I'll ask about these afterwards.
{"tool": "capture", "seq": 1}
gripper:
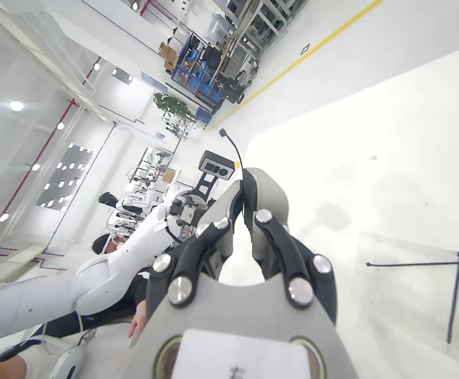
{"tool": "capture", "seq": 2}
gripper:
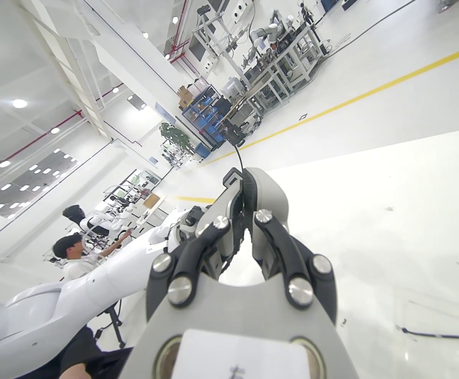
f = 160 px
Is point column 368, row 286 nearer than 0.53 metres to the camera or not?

Yes

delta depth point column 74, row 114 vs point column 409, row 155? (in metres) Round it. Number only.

5.3

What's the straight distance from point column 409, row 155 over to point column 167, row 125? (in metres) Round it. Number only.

6.1

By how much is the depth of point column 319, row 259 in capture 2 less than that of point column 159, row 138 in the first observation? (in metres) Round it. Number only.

6.1

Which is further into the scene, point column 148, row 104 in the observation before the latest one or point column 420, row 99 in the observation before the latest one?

point column 148, row 104 in the observation before the latest one

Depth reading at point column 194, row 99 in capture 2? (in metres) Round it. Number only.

4.7

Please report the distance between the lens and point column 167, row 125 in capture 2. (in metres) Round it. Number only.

5.4

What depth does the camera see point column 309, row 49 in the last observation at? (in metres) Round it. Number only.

3.5

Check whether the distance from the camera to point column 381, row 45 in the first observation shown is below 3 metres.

Yes

